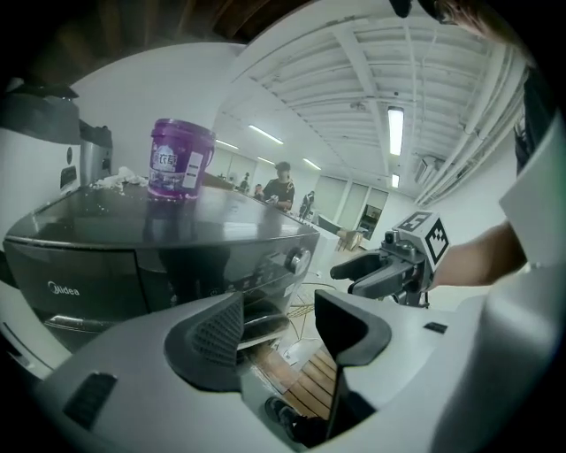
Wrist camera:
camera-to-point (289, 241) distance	260 millimeters
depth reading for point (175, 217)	177 millimeters
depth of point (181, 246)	122 millimeters
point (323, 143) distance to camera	3153 millimeters
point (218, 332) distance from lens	64 millimeters
